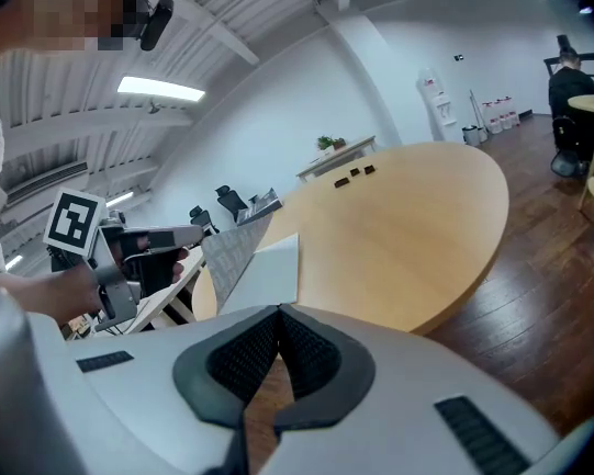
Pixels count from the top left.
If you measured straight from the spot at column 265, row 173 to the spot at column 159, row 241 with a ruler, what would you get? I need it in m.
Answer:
3.06 m
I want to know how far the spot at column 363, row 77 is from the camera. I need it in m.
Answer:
1.82 m
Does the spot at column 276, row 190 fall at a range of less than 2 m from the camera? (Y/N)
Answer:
N
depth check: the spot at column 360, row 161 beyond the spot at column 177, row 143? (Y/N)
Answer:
N
